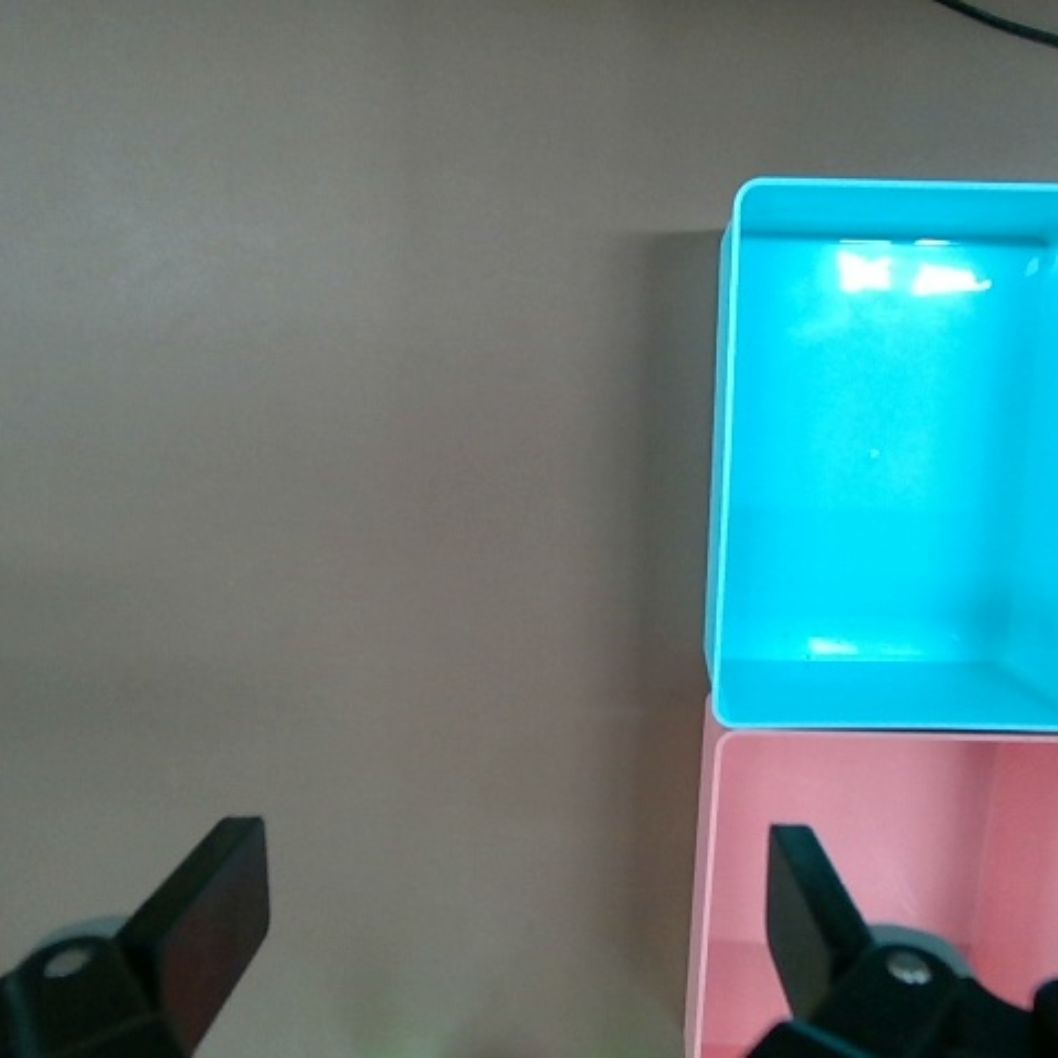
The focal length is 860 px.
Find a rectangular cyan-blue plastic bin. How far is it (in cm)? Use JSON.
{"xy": [931, 342], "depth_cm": 57.8}
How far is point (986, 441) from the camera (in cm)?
58.8
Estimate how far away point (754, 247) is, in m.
0.569
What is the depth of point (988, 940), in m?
0.631
